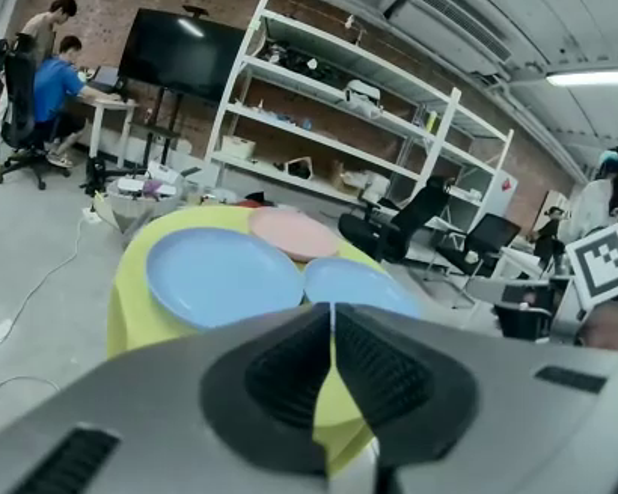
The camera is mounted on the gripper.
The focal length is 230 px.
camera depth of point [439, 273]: 2.54 m.
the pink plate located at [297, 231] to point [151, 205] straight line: 0.98 m.
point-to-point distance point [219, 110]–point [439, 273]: 2.87 m.
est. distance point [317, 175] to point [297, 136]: 0.48 m.
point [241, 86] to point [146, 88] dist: 1.08 m.
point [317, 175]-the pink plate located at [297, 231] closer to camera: The pink plate located at [297, 231].
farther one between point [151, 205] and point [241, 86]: Point [241, 86].
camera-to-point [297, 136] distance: 2.25 m.
